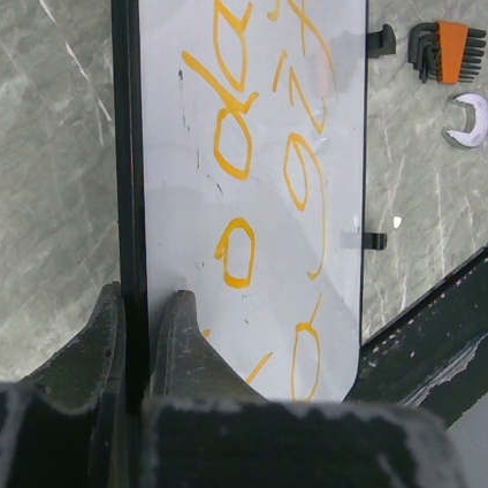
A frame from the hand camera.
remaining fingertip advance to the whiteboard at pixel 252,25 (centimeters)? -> 9.3
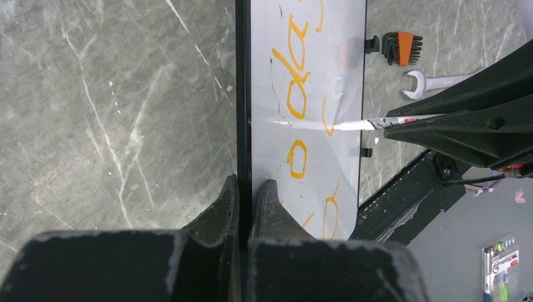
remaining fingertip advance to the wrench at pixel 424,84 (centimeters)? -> 28.8
